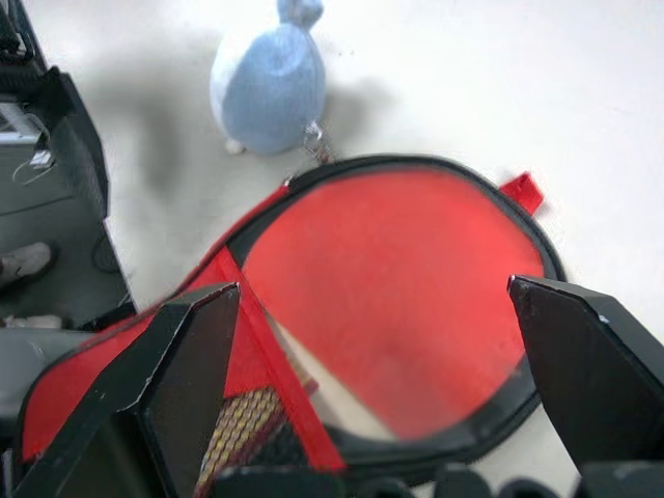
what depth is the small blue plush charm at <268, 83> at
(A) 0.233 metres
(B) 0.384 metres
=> A
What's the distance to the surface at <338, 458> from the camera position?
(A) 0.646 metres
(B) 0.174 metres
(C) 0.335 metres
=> B
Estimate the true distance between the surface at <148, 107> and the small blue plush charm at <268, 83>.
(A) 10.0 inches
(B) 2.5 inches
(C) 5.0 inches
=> C
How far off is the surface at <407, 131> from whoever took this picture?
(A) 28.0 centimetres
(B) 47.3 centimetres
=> A
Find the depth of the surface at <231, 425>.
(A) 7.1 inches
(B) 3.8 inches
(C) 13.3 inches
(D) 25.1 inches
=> A
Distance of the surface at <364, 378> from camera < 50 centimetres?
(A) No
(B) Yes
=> B
